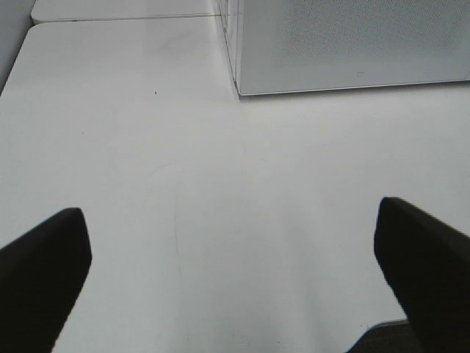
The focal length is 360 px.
Query: Is the microwave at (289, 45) sitting left or right of the fingertips?
[A] left
[B] right
Result: B
Query: Along the direction of approach, how far does the microwave lie ahead of the tips?
[A] 77.3 cm
[B] 38.4 cm
[C] 155.4 cm
[D] 19.1 cm
Result: B
Query: Up or down in the image to point at the microwave?
[A] down
[B] up
Result: B
